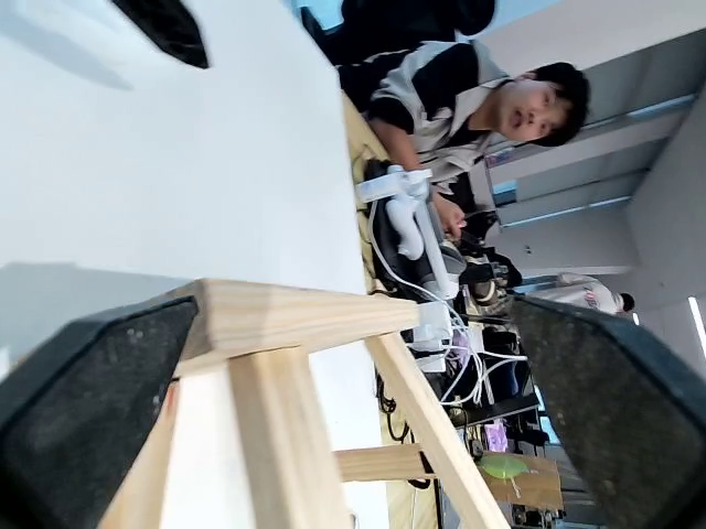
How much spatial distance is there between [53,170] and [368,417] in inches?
17.74

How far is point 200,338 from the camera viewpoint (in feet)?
0.292

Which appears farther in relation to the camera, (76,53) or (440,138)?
(440,138)

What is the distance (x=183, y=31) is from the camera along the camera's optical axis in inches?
7.03

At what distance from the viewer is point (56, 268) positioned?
7.13 inches

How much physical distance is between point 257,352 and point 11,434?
63 mm

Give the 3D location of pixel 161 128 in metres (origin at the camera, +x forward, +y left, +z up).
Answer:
(0.259, 0.147, 0.120)

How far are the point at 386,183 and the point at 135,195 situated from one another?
45.9cm

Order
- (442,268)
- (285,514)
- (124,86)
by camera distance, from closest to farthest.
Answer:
(285,514)
(124,86)
(442,268)

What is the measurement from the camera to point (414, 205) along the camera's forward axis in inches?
27.67

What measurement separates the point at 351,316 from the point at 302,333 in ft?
0.126

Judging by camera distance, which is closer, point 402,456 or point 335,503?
point 335,503

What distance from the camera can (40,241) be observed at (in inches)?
6.97

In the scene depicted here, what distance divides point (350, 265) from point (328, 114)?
0.828 feet

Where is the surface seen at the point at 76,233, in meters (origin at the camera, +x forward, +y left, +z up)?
(0.193, 0.159, 0.030)

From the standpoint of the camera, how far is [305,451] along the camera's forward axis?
0.099m

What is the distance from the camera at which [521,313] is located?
89mm

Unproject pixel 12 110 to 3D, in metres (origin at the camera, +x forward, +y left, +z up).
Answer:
(0.177, 0.184, 0.095)

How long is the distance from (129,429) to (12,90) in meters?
0.227

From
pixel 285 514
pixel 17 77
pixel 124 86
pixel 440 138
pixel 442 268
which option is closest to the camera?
pixel 285 514

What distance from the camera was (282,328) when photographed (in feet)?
0.362

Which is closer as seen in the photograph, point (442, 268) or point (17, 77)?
point (17, 77)

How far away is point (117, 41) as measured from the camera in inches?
9.48
